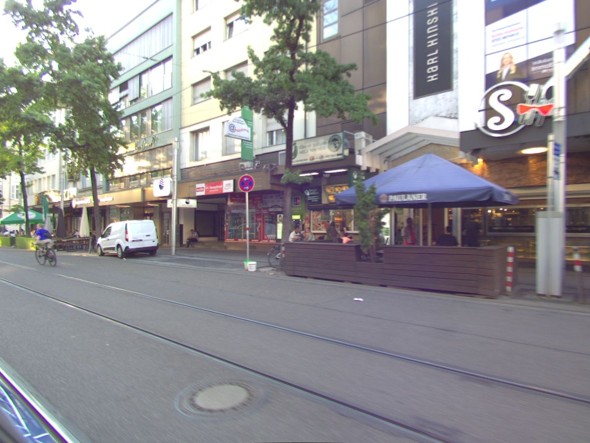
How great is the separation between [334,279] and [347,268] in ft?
1.69

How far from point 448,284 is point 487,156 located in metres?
5.20

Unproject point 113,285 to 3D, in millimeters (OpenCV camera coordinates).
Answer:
(-4831, 1657, 9909)

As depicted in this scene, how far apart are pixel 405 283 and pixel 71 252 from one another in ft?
76.5

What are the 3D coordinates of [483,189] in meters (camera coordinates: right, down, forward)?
(3.98, -0.65, 7.67)

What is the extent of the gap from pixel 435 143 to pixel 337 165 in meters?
3.65

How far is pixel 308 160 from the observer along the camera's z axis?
553 inches

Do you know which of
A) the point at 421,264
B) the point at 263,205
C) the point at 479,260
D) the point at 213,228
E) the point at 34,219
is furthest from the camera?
the point at 34,219

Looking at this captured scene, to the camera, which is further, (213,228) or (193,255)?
(213,228)

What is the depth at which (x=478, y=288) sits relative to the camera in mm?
7606

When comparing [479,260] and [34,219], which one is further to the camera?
[34,219]

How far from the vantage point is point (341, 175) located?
616 inches

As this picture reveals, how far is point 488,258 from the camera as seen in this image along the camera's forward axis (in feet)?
24.5

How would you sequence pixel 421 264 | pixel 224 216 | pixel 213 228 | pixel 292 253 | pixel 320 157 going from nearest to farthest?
1. pixel 421 264
2. pixel 292 253
3. pixel 320 157
4. pixel 224 216
5. pixel 213 228

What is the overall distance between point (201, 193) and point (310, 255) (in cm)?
986

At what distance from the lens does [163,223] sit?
26.4 metres

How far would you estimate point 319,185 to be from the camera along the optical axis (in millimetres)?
16792

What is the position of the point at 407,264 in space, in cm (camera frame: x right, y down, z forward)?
(261, 96, 848)

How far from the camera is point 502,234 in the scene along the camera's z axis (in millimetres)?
11814

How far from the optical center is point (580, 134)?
341 inches

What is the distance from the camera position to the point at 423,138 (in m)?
12.8

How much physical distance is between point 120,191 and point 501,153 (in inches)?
1086

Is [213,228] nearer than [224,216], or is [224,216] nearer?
[224,216]
